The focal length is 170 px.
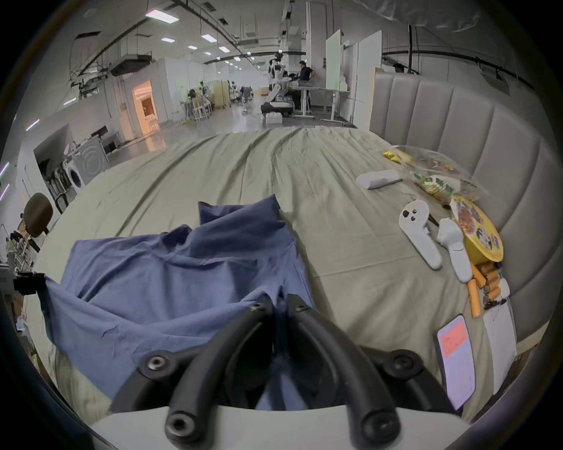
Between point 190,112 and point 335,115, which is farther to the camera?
point 190,112

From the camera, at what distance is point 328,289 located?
0.642ft

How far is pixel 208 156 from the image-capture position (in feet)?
1.654

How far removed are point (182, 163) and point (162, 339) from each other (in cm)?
53.9

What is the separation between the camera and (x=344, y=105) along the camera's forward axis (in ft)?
9.219

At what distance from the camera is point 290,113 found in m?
3.087

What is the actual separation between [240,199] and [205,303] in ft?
0.685

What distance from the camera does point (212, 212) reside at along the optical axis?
0.840 ft

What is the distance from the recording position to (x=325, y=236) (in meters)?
0.255

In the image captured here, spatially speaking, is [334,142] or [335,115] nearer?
[334,142]

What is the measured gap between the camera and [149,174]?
1.517 ft

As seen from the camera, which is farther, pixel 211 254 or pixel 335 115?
pixel 335 115

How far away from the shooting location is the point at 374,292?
0.610 feet

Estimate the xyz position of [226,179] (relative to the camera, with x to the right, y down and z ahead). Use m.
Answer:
(-0.135, -0.111, 0.383)

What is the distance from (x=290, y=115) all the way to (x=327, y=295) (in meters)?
3.820

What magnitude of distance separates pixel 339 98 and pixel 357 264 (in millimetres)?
4196

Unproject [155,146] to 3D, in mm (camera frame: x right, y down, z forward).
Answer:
(-2936, -1819, 2853)

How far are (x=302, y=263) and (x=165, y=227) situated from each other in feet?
0.877

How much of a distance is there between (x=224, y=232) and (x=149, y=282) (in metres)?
0.149

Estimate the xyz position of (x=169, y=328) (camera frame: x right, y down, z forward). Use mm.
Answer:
(-118, 109, 126)

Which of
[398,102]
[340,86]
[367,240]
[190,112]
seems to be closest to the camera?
[367,240]

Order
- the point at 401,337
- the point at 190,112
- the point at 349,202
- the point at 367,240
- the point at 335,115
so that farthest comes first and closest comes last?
the point at 190,112
the point at 335,115
the point at 349,202
the point at 367,240
the point at 401,337

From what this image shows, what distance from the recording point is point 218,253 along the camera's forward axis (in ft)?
0.726
